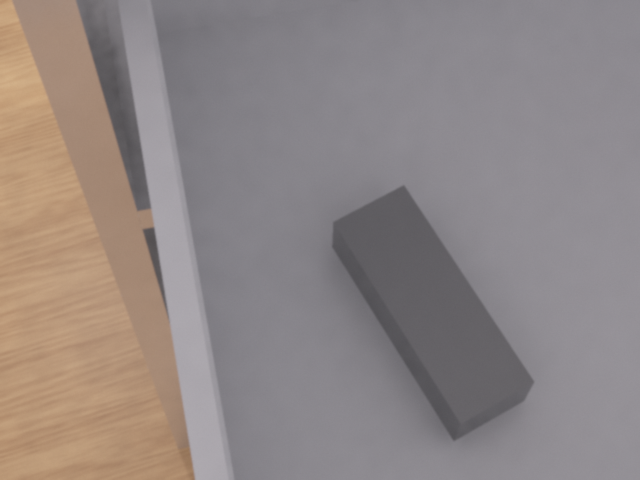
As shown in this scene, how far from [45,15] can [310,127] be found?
15.2 cm

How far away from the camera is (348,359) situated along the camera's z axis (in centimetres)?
45.0

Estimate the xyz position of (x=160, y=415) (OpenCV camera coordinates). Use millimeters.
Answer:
(-96, 106, 788)

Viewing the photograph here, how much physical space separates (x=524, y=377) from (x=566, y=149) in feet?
0.329

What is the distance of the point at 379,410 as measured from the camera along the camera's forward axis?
44.3 cm

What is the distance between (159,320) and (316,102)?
0.469 ft

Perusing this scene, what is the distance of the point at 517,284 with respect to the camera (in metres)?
0.461

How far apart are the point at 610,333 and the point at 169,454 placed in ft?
1.275

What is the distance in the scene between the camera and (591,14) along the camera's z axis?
0.506 meters

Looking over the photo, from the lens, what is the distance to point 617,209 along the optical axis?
47.3cm

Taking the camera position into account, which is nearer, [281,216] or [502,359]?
[502,359]

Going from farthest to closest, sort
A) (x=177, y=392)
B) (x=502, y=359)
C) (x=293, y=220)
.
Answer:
1. (x=177, y=392)
2. (x=293, y=220)
3. (x=502, y=359)

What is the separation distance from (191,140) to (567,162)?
13.9 cm

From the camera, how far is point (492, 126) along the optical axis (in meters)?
0.486

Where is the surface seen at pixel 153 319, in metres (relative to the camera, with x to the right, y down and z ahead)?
(-0.073, 0.035, 0.576)

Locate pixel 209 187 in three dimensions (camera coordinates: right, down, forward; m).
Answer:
(-0.040, -0.019, 0.475)

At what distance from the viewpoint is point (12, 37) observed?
2.928 feet

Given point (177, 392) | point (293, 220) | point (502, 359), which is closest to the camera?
point (502, 359)

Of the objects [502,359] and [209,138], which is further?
[209,138]

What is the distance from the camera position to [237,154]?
0.481m

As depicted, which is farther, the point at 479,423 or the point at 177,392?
the point at 177,392

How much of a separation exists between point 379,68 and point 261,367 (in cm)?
12.6

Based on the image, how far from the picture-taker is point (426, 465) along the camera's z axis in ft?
1.428
